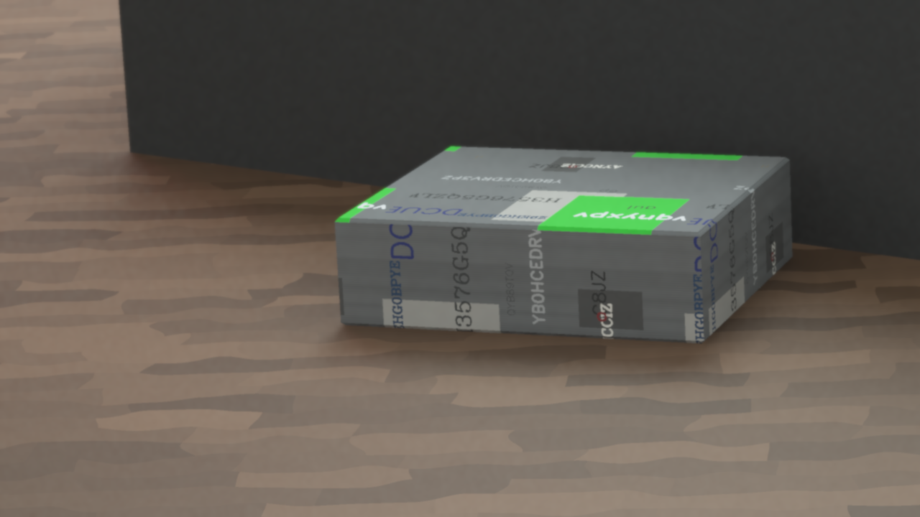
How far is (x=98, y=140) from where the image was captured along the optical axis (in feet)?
3.259

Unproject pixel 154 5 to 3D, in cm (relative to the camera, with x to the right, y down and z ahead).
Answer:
(-8.3, -6.9, 95.7)

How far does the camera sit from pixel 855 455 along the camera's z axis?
68.0 cm

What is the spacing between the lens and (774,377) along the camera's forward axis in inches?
28.88

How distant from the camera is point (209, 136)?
95.5 cm

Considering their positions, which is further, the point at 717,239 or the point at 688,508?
the point at 717,239

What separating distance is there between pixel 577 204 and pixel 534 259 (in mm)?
22

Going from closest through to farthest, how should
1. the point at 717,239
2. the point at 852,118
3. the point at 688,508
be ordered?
the point at 688,508
the point at 717,239
the point at 852,118

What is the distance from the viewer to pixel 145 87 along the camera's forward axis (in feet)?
3.170

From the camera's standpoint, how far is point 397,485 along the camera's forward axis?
0.677 m

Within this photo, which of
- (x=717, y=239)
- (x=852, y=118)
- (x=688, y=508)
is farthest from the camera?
(x=852, y=118)

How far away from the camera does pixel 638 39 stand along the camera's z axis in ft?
2.810

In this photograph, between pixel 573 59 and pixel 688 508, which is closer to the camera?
pixel 688 508

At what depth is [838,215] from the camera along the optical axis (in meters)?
0.831

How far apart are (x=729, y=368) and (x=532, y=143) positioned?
157 millimetres

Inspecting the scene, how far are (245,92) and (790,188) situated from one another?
175 mm

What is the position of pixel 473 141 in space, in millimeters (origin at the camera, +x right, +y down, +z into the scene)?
(3, -30, 897)

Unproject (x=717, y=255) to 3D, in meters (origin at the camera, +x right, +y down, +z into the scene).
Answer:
(0.056, -0.001, 0.767)

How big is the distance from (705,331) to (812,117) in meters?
0.090

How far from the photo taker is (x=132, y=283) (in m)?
0.835

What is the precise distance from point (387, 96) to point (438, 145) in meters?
0.020

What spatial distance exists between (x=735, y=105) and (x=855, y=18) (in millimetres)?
42

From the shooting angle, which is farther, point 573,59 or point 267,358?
point 573,59
